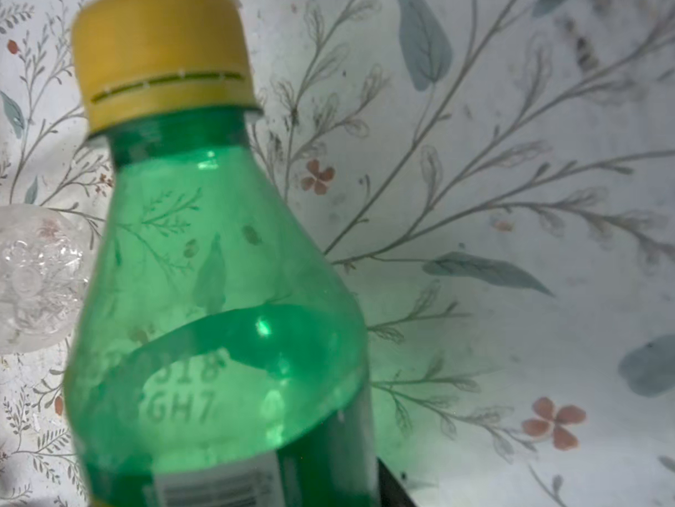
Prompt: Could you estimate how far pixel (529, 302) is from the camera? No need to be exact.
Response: 13 centimetres

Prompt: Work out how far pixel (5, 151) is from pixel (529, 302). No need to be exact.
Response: 26 centimetres

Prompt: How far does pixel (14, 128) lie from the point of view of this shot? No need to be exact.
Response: 18 centimetres

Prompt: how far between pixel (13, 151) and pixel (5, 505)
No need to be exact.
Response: 21 centimetres

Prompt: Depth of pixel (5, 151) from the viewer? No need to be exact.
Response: 18 centimetres

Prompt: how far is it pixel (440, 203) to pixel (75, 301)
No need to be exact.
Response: 17 centimetres

